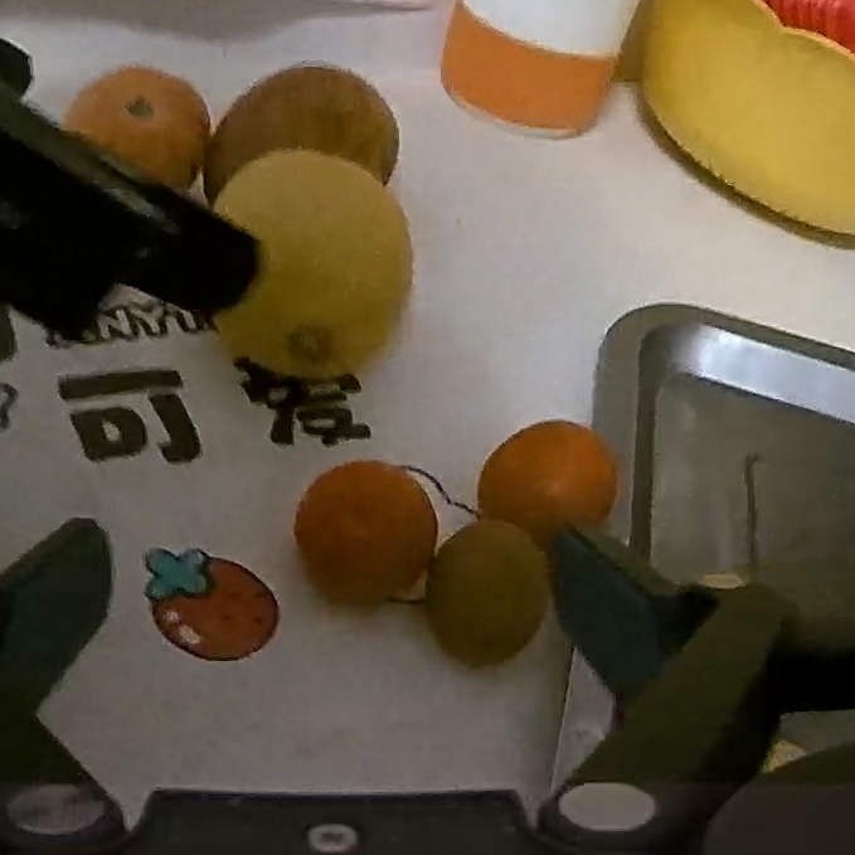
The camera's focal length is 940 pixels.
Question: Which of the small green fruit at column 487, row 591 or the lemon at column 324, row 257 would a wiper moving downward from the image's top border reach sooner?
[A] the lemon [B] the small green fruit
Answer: A

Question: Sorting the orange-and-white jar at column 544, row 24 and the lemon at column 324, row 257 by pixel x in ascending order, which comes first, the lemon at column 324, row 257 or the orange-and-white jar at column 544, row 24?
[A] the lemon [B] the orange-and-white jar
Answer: A

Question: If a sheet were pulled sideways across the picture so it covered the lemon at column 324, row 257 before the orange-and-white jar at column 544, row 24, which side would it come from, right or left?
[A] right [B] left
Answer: B

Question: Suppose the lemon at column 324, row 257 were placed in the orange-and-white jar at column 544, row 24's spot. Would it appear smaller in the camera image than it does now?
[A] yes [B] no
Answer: A

